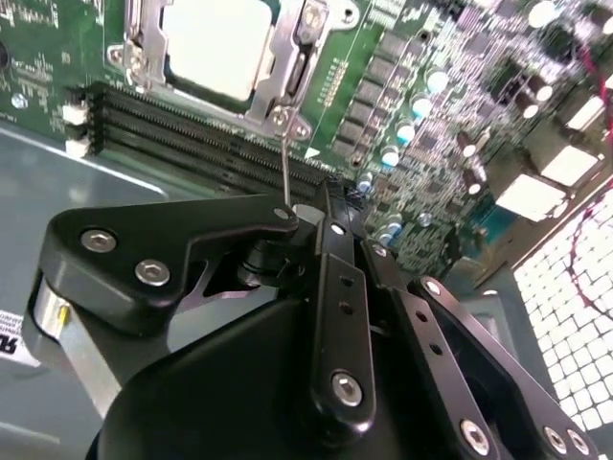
the pale silver-grey cpu at (215,44) to the silver cpu cover at (288,78) dist: 0.03 meters
d(the spot at (78,395), the spot at (204,261)): 0.09 meters
distance from camera to the pale silver-grey cpu at (215,44): 0.16 meters
nearer to lens (the spot at (169,207) / the silver cpu cover at (288,78)): the spot at (169,207)
